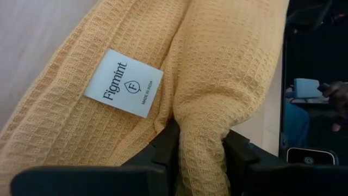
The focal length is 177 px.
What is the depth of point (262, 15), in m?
0.102
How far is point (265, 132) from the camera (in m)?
0.179
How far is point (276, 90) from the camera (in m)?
0.203
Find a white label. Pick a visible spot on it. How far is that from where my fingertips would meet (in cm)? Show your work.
Where the fingertips would meet: pixel (192, 130), depth: about 11.0 cm
White label: pixel (123, 82), depth: about 9.9 cm
Ahead = object depth - fingertip depth = 9.9 - 11.0 = -1.1 cm
Right of the fingertips: about -3.9 cm
Down from the fingertips: about -2.9 cm
Straight-line distance = sqrt(ahead^2 + right^2 + down^2) = sqrt((-1.1)^2 + (-3.9)^2 + (-2.9)^2) = 5.0 cm
